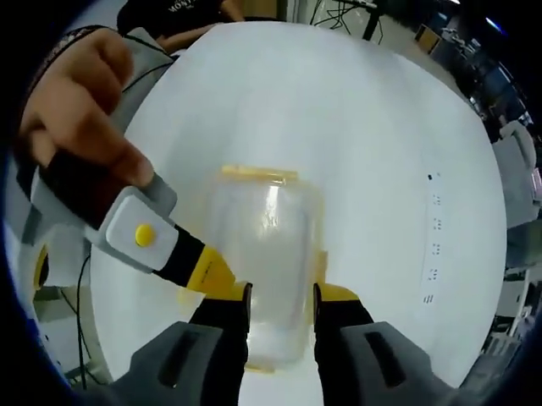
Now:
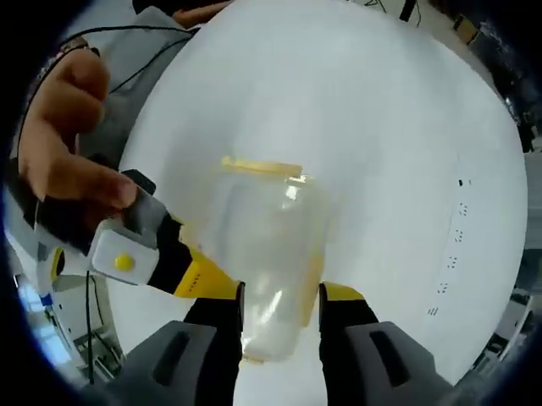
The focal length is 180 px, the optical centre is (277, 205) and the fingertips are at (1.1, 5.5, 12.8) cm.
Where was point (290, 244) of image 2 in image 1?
[288, 244]
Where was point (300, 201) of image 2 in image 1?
[296, 203]
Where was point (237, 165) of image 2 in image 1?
[235, 171]
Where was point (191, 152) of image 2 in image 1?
[188, 162]
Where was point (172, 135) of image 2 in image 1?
[167, 146]
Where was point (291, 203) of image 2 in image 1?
[287, 205]
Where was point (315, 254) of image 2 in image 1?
[311, 254]
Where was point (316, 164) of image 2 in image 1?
[304, 168]
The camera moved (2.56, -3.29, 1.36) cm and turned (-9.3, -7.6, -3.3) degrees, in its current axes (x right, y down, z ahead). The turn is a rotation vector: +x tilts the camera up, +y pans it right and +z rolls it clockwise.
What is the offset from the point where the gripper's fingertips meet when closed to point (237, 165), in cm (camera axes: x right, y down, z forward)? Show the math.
Match in image 1: (235, 171)
Lens distortion: small
With the camera's turn undone = (235, 171) rotated by (9.3, 7.6, 3.3) degrees = (261, 139)
Parallax in y = 139 - 165 = -26 px
Pixels from centre = 139 - 205 = -66 px
Depth = (focal length × move down - pixels from centre × move ahead) / parallax = (180 × (-3.29) - (-66) × 1.36) / (-26) = (-592.2 - (-89.76)) / (-26) = -502.44 / (-26) = 19.3 cm
Right of the camera ≈ -4.4 cm
Down from the camera ≈ -4.5 cm
Offset = (right, down, depth) - fingertips = (-4.4, -4.5, 19.3) - (1.1, 5.5, 12.8) = (-5.5, -10.0, 6.5) cm
If I closed now, would that point be between the fingertips? no
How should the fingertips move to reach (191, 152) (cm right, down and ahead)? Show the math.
Match in image 1: (188, 162)
Lens distortion: significant, but it mostly cancels in the depth
With the camera's turn undone = (188, 162) rotated by (9.3, 7.6, 3.3) degrees = (216, 128)
Parallax in x = 216 - 191 = 25 px
Pixels from centre = 216 - 277 = -61 px
Depth = (focal length × move right - pixels from centre × move ahead) / parallax = (180 × 2.56 - (-61) × 1.36) / 25 = (460.8 - (-82.96)) / 25 = 543.76 / 25 = 21.8 cm
Right of the camera ≈ -11.7 cm
Down from the camera ≈ -7.2 cm
Offset = (right, down, depth) - fingertips = (-11.7, -7.2, 21.8) - (1.1, 5.5, 12.8) = (-12.8, -12.7, 9.0) cm
If I closed now, would that point be between the fingertips? no
